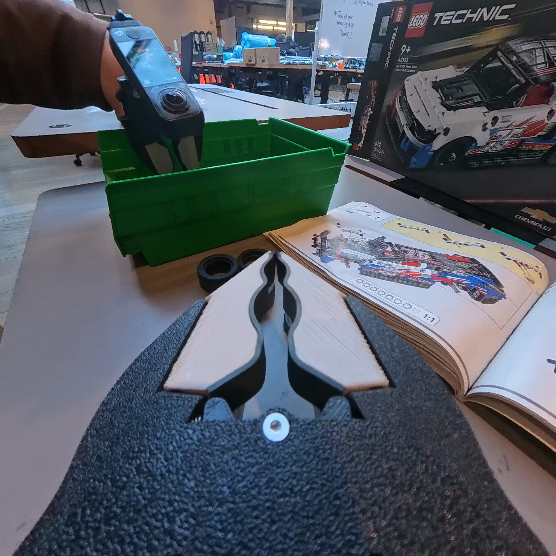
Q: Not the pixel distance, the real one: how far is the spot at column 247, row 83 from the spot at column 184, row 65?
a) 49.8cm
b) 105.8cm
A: b
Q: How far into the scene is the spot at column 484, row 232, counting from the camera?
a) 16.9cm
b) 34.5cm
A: b
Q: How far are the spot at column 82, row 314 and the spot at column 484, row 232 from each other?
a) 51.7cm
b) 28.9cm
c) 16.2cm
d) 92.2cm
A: a
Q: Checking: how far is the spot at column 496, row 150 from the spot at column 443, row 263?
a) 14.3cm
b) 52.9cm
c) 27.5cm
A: c
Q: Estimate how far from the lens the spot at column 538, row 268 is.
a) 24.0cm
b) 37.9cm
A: a
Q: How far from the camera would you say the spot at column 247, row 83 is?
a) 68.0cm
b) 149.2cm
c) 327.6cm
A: c
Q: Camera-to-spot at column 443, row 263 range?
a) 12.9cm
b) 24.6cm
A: b
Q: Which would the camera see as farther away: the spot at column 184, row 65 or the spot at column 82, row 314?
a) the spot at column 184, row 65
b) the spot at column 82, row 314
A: a
